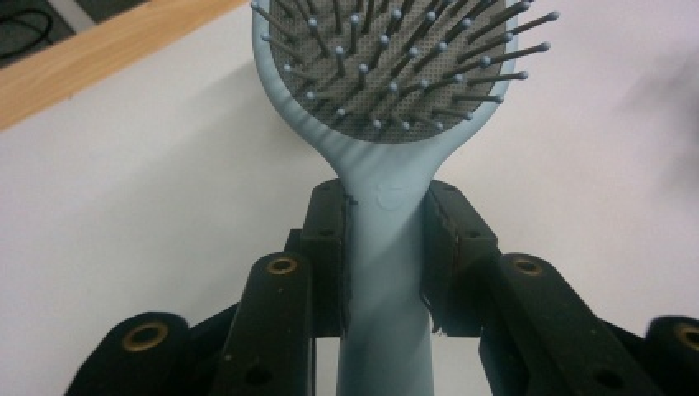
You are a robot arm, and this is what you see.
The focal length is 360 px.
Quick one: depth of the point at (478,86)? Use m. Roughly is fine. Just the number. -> 0.08
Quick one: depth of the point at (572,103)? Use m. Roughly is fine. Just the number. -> 0.32
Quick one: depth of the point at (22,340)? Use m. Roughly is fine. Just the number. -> 0.21
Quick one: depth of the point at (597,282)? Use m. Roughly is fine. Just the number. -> 0.25
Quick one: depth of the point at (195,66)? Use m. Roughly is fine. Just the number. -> 0.32
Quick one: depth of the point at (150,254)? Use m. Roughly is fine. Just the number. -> 0.24
